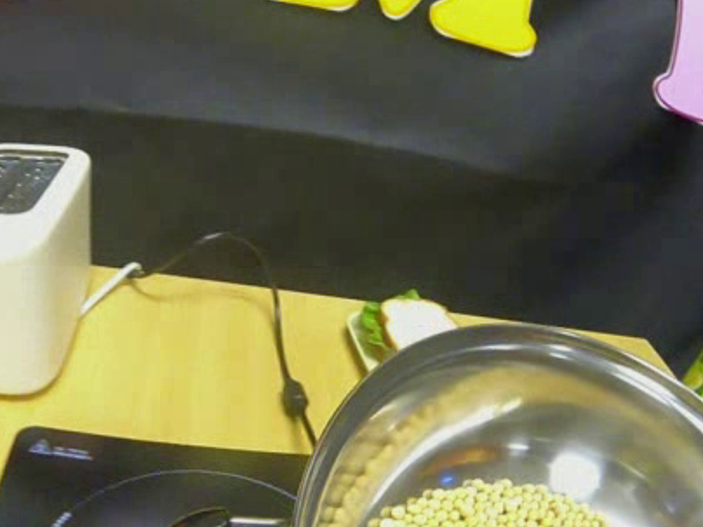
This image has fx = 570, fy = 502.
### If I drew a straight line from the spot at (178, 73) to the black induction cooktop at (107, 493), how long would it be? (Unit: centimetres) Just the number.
46.0

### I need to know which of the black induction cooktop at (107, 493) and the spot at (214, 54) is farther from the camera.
spot at (214, 54)

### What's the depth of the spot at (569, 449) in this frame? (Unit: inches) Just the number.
10.3

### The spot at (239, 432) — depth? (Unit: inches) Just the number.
15.9

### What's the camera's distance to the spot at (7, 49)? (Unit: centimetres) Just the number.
45.8

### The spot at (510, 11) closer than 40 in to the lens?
yes

